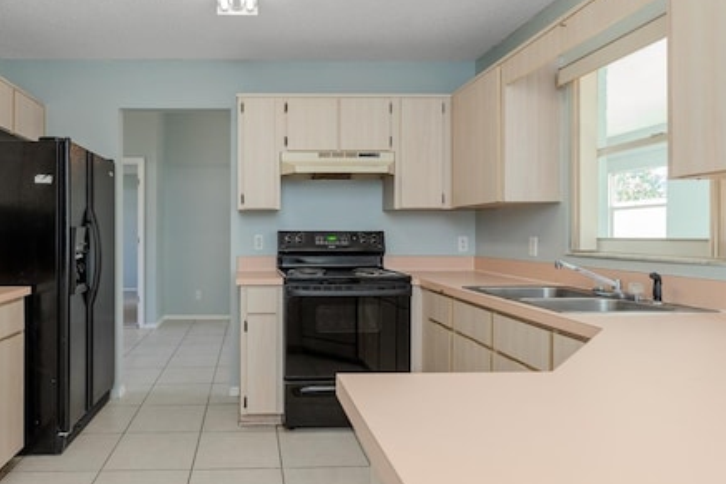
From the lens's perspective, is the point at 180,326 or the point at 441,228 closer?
the point at 441,228

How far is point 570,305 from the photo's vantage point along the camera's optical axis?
7.93 feet

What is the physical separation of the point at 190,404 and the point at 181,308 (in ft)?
11.2

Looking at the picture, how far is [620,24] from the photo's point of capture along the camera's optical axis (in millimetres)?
2312

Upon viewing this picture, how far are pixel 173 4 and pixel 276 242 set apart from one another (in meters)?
1.62

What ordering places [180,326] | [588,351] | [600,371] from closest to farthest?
[600,371] < [588,351] < [180,326]

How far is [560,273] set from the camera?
3.02 meters

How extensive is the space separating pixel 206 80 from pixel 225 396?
2.20 metres

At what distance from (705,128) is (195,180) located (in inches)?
237

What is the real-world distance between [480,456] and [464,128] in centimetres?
307

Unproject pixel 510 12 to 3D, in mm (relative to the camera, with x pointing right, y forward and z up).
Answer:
(837, 3252, 1303)

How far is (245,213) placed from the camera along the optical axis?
3.90 metres

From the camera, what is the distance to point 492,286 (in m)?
2.88

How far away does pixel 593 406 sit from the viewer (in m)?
0.87

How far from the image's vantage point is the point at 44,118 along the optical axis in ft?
12.3

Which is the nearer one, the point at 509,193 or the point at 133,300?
the point at 509,193

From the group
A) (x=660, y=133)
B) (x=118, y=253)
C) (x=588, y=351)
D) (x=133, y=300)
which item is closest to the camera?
(x=588, y=351)

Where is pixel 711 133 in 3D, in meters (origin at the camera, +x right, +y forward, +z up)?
(1.01, 1.67, 0.31)

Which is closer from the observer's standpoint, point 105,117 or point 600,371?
point 600,371

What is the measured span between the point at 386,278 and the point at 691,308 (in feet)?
5.32

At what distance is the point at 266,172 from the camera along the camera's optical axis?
3627mm

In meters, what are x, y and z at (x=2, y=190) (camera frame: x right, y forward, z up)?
(-1.86, 2.83, 0.27)

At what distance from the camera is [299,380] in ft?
10.6
